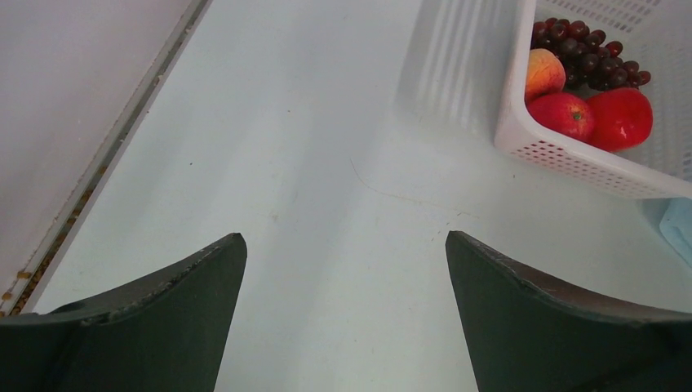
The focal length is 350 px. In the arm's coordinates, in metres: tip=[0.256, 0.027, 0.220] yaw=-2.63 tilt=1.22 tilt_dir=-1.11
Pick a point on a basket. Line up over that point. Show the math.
Basket: at (647, 171)
Going straight down, the gripper lands at: (314, 288)
Gap right in the picture ~ 0.313 m
Gap up in the picture ~ 0.104 m
Picture right, in the arm's axes = (cos(yaw), sin(yaw)) = (cos(-2.63), sin(-2.63)) = (-0.872, -0.490)
Picture up, in the arm's axes = (-sin(yaw), cos(yaw)) = (0.490, -0.872)
Move = gap right * picture right + gap up * picture up = 0.313 * (-0.872, -0.490) + 0.104 * (0.490, -0.872) = (-0.222, -0.244) m
Goal = tip + move = (0.256, 0.027) + (-0.222, -0.244) = (0.034, -0.217) m
Length of the move = sqrt((-0.222)**2 + (-0.244)**2) = 0.330 m
Lined up before the move (within 0.02 m)? 0.330 >= 0.02, so no
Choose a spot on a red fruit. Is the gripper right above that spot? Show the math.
Red fruit: at (621, 106)
Going straight down, the gripper lands at: (314, 288)
Gap right in the picture ~ 0.338 m
Gap up in the picture ~ 0.198 m
Picture right, in the arm's axes = (cos(yaw), sin(yaw)) = (cos(-2.63), sin(-2.63)) = (-0.872, -0.490)
Picture up, in the arm's axes = (-sin(yaw), cos(yaw)) = (0.490, -0.872)
Move = gap right * picture right + gap up * picture up = 0.338 * (-0.872, -0.490) + 0.198 * (0.490, -0.872) = (-0.198, -0.338) m
Goal = tip + move = (0.256, 0.027) + (-0.198, -0.338) = (0.058, -0.311) m
Length of the move = sqrt((-0.198)**2 + (-0.338)**2) = 0.392 m
Lined up (within 0.02 m)? 0.392 >= 0.02, so no
